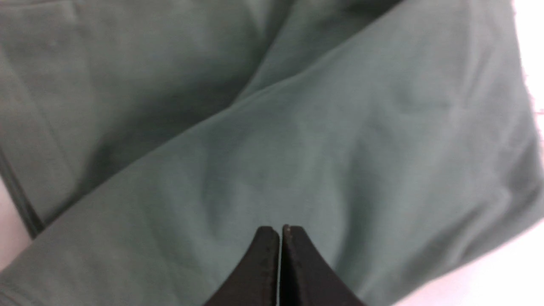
Prompt: Which is farther away in this picture, the surface at 514,194 or the surface at 321,38?
Response: the surface at 514,194

Prompt: distance camera the surface at 252,52
(in centimeters)
Response: 21.1 cm

Prompt: How far back from the lens is the surface at 410,61? (in centimeters)
Response: 20.4 cm

Prompt: Which is nearest the camera out of the surface at 135,90 and the surface at 515,158?
Response: the surface at 135,90

Prompt: How far into the scene is the surface at 283,42, counting from the camera? (in centimeters)
Response: 21.1 cm

